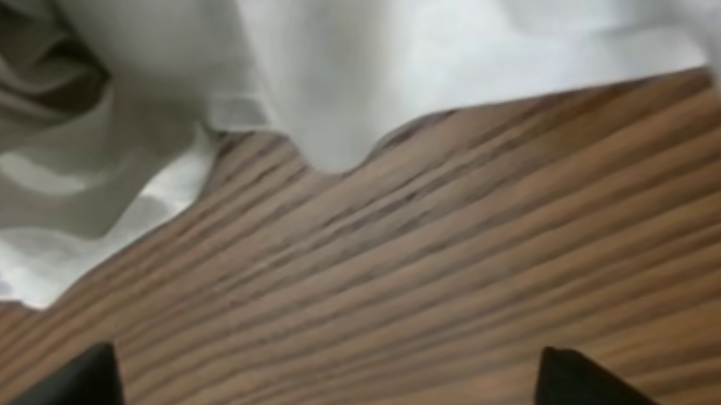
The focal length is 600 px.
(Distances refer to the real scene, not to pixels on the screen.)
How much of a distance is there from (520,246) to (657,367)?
58 mm

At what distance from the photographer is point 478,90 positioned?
96 mm

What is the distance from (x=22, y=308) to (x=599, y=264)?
0.504ft

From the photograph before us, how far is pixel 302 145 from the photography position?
0.104 m

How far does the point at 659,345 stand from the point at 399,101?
0.310 feet

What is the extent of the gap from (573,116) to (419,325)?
0.232ft

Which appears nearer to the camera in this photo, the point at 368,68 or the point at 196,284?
the point at 368,68

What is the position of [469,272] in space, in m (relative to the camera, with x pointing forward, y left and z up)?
(0.134, -0.024, -0.015)

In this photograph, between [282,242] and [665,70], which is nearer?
[665,70]

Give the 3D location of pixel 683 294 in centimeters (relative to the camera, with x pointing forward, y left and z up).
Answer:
(13.1, -6.9, -1.9)

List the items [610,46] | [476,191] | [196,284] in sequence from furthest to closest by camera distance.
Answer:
[196,284] → [476,191] → [610,46]

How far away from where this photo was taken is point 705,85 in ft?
0.309

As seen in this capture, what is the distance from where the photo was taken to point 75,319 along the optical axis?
17.0 centimetres

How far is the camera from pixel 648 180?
109 millimetres

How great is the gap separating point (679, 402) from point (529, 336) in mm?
49

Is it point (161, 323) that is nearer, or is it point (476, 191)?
point (476, 191)

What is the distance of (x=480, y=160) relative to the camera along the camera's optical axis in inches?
4.34

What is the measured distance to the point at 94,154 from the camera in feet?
0.313

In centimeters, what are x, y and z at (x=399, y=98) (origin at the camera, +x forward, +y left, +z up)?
(9.8, -0.6, 1.7)

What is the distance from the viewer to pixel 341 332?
15.8 centimetres

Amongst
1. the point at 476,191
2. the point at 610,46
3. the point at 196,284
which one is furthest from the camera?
the point at 196,284

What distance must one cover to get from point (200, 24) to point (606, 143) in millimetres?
72

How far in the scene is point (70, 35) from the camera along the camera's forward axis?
0.313ft
